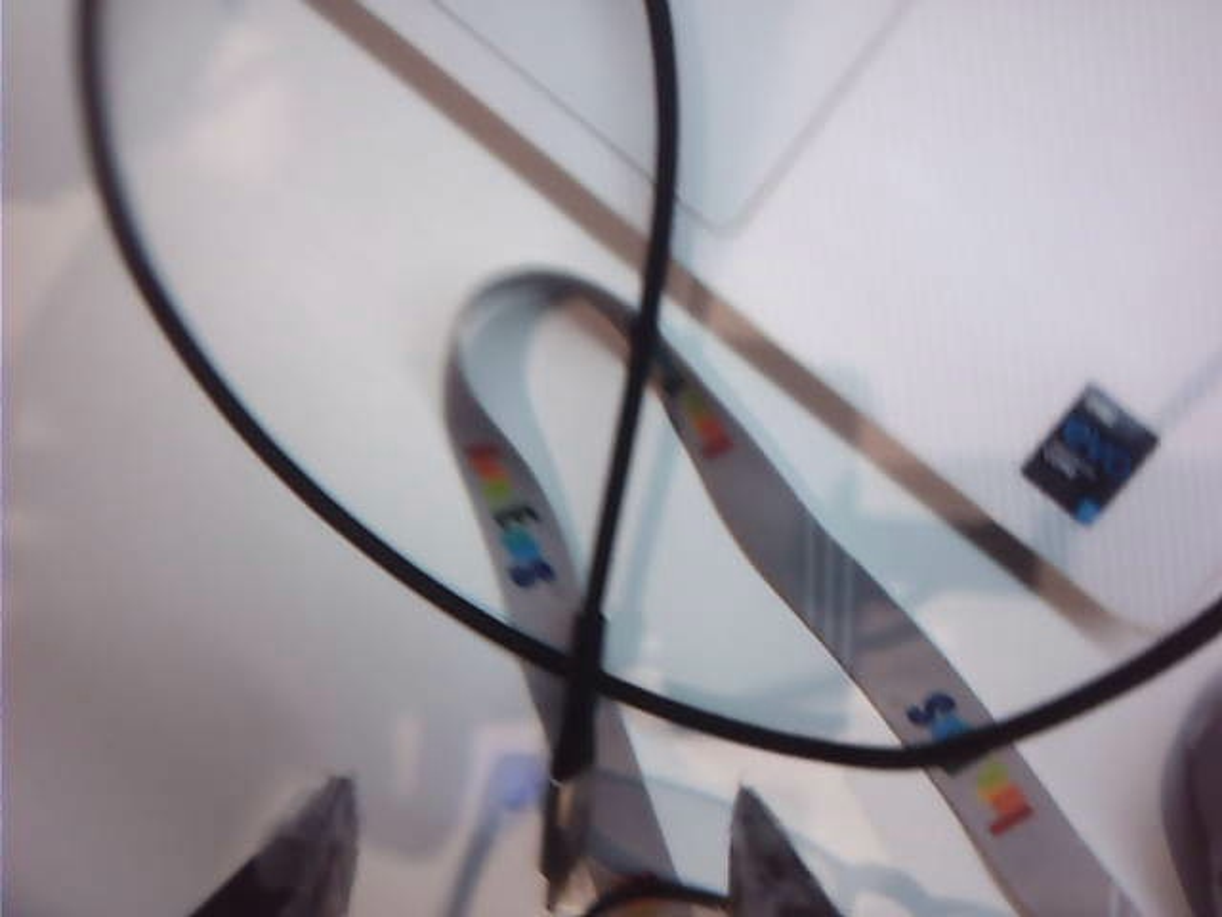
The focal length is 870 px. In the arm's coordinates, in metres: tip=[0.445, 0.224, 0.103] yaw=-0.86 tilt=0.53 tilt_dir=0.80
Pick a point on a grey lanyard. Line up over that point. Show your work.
Grey lanyard: at (841, 631)
Where the gripper would land: (589, 669)
Gap right in the image: about 0.043 m
Gap up in the image: about 0.007 m
Image right, in the arm's axes = (cos(yaw), sin(yaw)) = (cos(-0.86), sin(-0.86)) = (0.652, -0.758)
Image up, in the arm's axes = (-sin(yaw), cos(yaw)) = (0.758, 0.652)
Move = gap right * image right + gap up * image up = 0.043 * (0.652, -0.758) + 0.007 * (0.758, 0.652) = (0.033, -0.028) m
Target = tip + move = (0.445, 0.224) + (0.033, -0.028) = (0.478, 0.196) m
Distance to move = sqrt(0.033^2 + (-0.028)^2) = 0.043 m
Already lined up (within 0.02 m)? 0.043 >= 0.02, so no
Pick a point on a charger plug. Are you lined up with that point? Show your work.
Charger plug: at (564, 734)
Where the gripper would land: (589, 669)
Gap right in the image: about -0.004 m
Gap up in the image: about -0.011 m
Image right, in the arm's axes = (cos(yaw), sin(yaw)) = (cos(-0.86), sin(-0.86)) = (0.652, -0.758)
Image up, in the arm's axes = (-sin(yaw), cos(yaw)) = (0.758, 0.652)
Move = gap right * image right + gap up * image up = -0.004 * (0.652, -0.758) + (-0.011) * (0.758, 0.652) = (-0.011, -0.004) m
Target = tip + move = (0.445, 0.224) + (-0.011, -0.004) = (0.434, 0.220) m
Distance to move = sqrt((-0.011)^2 + (-0.004)^2) = 0.012 m
Lined up (within 0.02 m)? 0.012 < 0.02, so yes
